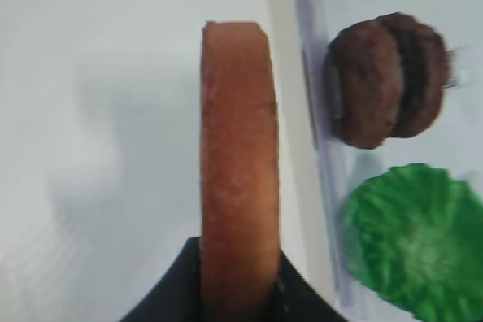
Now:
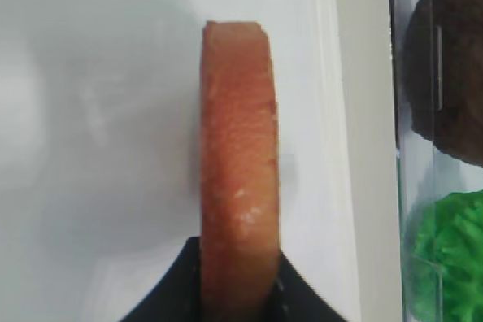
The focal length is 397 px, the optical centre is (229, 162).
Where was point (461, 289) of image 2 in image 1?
[379, 249]
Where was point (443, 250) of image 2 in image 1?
[363, 220]
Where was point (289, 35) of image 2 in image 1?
hidden
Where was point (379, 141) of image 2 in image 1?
[303, 138]
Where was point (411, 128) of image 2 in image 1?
[330, 131]
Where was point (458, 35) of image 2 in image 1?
[340, 70]
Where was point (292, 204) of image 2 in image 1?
hidden
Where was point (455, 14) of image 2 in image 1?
[338, 58]
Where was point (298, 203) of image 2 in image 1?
hidden
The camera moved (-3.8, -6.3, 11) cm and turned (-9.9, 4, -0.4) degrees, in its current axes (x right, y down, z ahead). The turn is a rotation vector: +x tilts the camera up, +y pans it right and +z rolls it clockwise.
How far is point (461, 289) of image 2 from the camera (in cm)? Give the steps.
Same point in image 1: (379, 249)
Lens distortion: small
With the camera's turn undone = (379, 249) rotated by (9.9, -4, 0.4) degrees = (345, 179)
Parallax in x = 345 - 461 = -116 px
Pixels from centre = 345 - 229 = 116 px
Depth = (focal length * move right - pixels from centre * move ahead) / parallax = (397 * (-3.8) - 116 * 11) / (-116) = (-1508.6 - 1276) / (-116) = -2784.6 / (-116) = 24.0 cm
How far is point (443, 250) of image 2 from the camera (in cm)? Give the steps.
Same point in image 1: (363, 220)
Lens distortion: small
With the camera's turn undone = (363, 220) rotated by (9.9, -4, 0.4) degrees = (331, 151)
Parallax in x = 331 - 443 = -112 px
Pixels from centre = 331 - 229 = 102 px
Depth = (focal length * move right - pixels from centre * move ahead) / parallax = (397 * (-3.8) - 102 * 11) / (-112) = (-1508.6 - 1122) / (-112) = -2630.6 / (-112) = 23.5 cm
